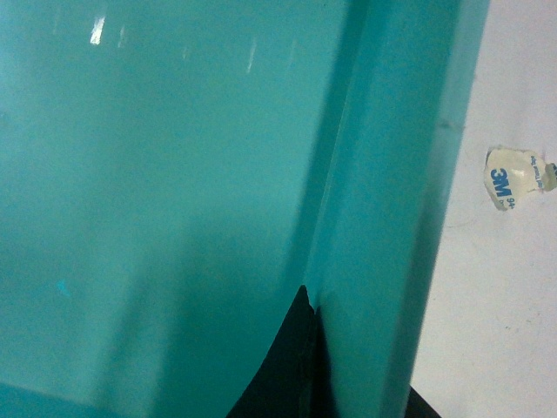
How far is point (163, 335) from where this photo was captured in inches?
5.91

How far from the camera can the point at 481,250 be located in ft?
0.49

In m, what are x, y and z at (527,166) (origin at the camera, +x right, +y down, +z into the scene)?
(0.104, -0.021, 0.148)

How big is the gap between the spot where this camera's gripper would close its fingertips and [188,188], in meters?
0.08

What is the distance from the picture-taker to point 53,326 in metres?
0.15

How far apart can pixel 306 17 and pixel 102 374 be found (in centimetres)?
17.9

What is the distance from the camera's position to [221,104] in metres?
0.15

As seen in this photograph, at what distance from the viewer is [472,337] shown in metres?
0.15

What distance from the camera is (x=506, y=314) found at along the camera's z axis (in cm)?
15.2

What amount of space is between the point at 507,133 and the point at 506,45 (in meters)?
0.04

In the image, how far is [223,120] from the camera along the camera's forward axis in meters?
0.15

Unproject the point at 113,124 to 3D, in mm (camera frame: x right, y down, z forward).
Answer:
(-75, -40, 152)

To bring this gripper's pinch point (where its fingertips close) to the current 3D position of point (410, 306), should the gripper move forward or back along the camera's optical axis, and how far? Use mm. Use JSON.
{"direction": "back", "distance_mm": 44}

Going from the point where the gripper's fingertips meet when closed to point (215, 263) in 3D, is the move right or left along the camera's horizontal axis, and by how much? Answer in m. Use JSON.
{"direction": "left", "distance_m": 0.039}

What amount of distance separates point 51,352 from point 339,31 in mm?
189

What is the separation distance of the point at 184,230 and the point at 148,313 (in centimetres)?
3.9

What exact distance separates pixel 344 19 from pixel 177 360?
0.542ft

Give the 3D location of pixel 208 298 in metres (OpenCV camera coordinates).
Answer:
(-0.033, 0.036, 0.151)

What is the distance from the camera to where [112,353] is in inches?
5.95

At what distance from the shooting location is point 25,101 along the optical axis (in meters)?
0.15

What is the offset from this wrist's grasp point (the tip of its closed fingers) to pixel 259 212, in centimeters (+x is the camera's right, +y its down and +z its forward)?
(-2.0, -2.5, 4.9)

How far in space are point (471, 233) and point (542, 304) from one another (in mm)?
53
